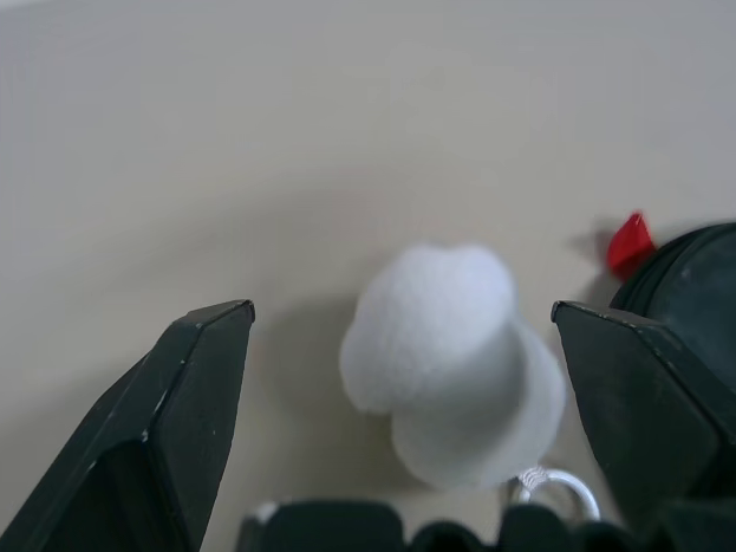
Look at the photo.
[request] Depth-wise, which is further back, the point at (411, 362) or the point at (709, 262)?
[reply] the point at (709, 262)
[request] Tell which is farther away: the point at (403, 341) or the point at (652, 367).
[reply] the point at (403, 341)
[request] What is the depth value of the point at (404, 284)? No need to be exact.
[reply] 11 centimeters
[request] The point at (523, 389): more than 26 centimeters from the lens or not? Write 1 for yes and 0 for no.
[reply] 0
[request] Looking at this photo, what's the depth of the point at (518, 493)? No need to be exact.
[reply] 13 centimeters
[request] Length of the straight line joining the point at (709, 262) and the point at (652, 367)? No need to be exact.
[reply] 12 centimeters
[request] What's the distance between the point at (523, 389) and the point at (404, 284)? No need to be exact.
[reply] 4 centimeters
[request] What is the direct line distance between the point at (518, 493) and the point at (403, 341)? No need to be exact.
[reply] 6 centimeters
